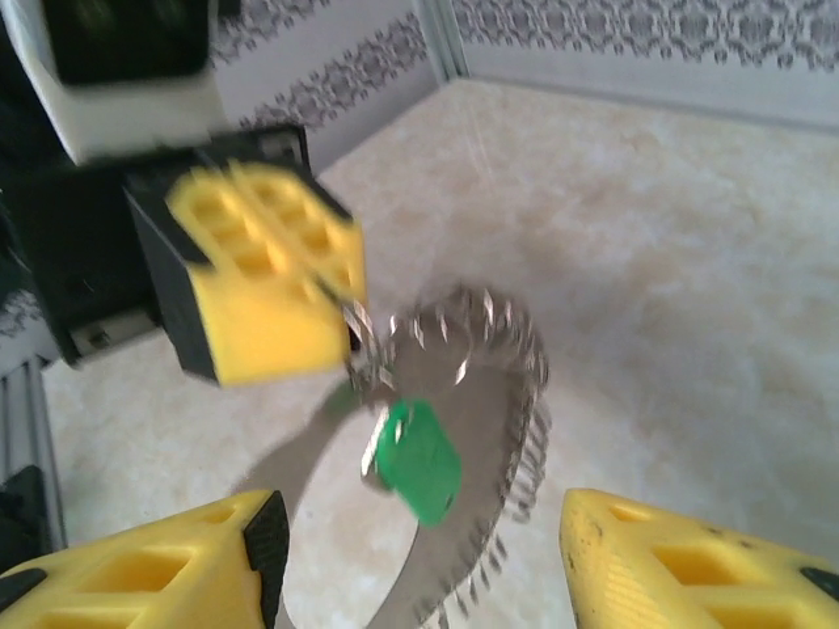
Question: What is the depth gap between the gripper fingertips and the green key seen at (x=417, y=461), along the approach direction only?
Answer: 4cm

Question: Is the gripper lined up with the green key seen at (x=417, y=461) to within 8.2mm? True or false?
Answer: false

